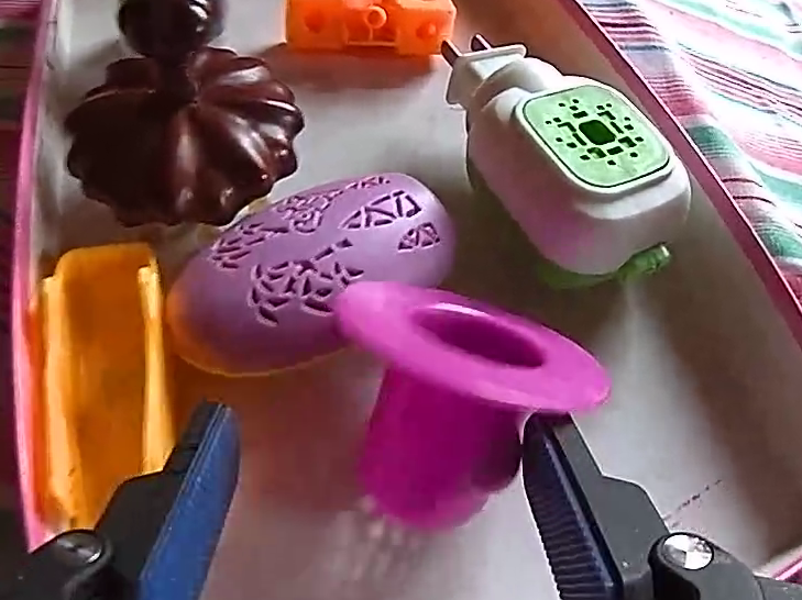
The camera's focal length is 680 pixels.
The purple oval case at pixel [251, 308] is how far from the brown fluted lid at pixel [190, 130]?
About 0.048 meters

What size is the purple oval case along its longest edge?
About 0.073 meters

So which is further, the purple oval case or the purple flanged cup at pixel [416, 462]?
The purple oval case

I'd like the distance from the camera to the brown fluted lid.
About 0.159 meters

